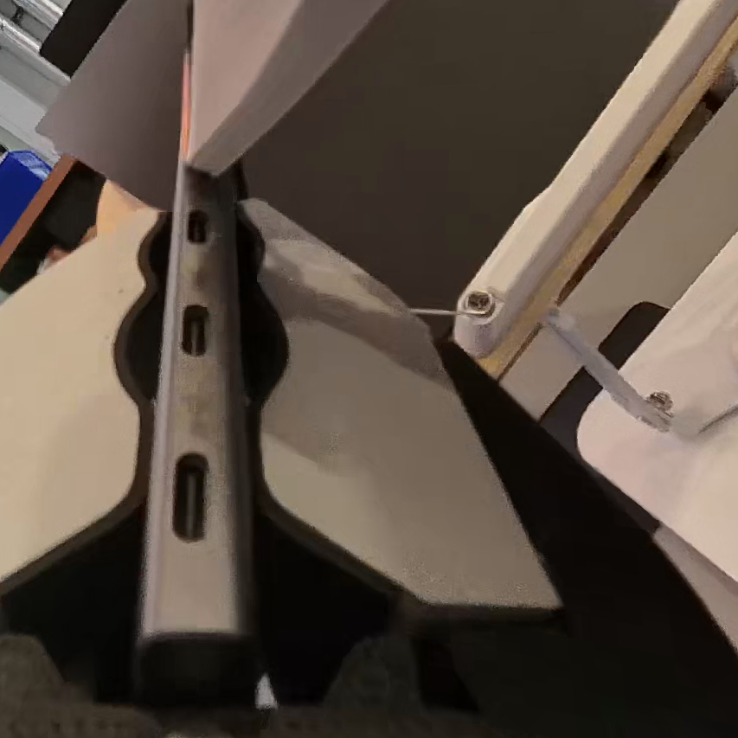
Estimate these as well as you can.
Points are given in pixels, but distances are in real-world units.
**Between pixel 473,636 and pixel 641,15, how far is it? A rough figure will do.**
Close to 12 inches.

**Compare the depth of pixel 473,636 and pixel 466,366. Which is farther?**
Pixel 466,366 sits farther back.

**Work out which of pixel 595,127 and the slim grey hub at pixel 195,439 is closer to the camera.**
The slim grey hub at pixel 195,439 is closer.

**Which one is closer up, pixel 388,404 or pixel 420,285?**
The closer one is pixel 388,404.

